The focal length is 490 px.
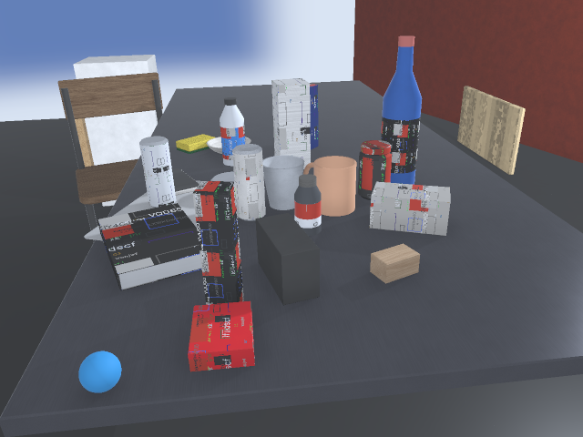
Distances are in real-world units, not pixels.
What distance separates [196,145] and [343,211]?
21.63 inches

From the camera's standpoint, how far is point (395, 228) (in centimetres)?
84.9

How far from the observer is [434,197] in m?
0.82

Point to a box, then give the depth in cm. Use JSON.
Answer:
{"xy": [221, 337], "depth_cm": 56.1}

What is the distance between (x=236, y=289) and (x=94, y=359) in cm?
18.6

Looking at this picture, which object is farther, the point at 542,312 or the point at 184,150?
the point at 184,150

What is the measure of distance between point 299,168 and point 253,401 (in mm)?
486

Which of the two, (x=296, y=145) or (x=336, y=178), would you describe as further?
(x=296, y=145)

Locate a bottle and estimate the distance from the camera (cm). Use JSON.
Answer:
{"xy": [403, 115], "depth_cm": 94.7}

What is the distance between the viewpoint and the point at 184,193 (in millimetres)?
1031

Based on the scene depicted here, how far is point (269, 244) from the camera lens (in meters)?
0.68

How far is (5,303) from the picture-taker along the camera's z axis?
6.775ft

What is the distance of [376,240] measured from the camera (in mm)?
821

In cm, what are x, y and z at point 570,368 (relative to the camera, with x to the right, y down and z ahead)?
(32.1, 17.2, 55.9)

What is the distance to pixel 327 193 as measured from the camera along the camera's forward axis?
2.942 feet

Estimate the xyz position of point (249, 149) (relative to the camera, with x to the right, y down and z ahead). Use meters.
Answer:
(-0.074, -0.120, 0.849)

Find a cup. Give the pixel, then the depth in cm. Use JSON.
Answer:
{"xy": [282, 179], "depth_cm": 90.7}

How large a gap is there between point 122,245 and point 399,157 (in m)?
0.56

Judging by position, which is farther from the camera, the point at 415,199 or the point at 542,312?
the point at 415,199

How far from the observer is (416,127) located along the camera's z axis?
0.97m
